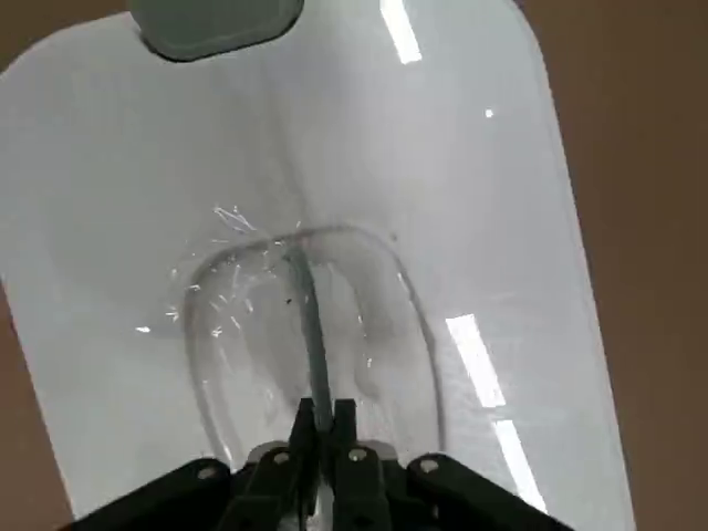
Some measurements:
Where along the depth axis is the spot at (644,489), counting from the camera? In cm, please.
17.6 cm
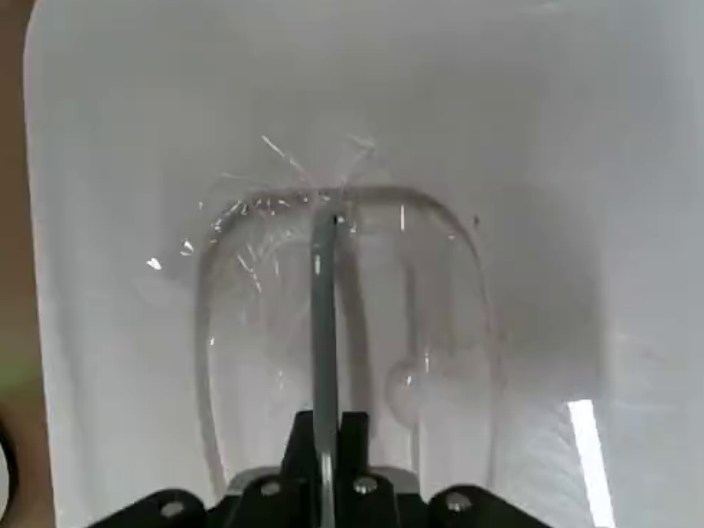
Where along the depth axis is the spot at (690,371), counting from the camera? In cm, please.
16.4 cm
